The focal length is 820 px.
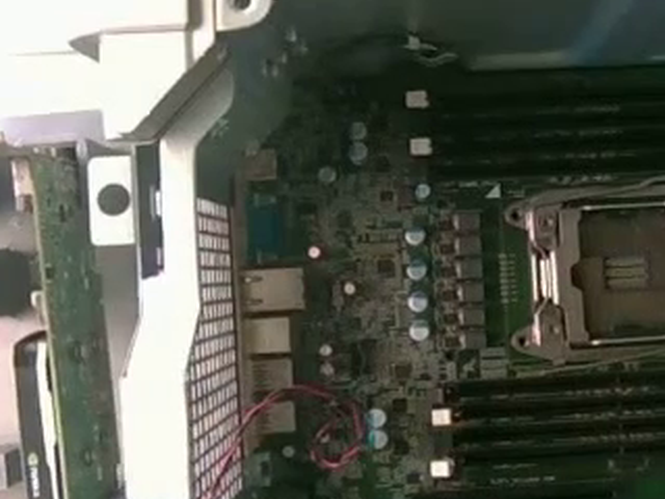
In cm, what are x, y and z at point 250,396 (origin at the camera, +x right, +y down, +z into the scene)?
(-3.2, 6.0, 34.3)

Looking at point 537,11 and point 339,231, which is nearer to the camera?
point 537,11

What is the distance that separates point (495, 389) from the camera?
34.9 cm

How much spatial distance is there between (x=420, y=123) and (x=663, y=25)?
0.109 metres

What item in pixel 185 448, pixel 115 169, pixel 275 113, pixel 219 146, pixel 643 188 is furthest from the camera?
pixel 643 188

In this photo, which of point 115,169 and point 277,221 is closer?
point 115,169

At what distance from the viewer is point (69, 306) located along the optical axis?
326 millimetres

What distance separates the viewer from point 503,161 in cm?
35.3

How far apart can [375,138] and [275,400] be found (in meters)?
0.120

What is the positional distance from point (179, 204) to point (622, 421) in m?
0.217

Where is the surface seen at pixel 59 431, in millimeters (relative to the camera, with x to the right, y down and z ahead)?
(-97, 66, 313)

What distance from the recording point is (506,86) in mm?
353

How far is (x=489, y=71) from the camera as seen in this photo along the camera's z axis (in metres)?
0.353

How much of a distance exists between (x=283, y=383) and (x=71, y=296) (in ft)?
0.291

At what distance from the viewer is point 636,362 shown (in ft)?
1.124

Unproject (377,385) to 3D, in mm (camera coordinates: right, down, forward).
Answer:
(20, 60, 359)

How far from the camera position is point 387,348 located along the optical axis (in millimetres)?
359

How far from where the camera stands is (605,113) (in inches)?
13.65

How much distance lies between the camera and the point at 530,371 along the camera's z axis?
0.350m

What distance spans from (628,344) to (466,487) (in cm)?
9.5

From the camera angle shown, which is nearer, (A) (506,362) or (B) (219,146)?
(B) (219,146)

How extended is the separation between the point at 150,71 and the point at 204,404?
11.7 centimetres

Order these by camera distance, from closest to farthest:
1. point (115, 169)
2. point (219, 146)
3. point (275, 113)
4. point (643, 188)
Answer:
point (115, 169)
point (219, 146)
point (275, 113)
point (643, 188)
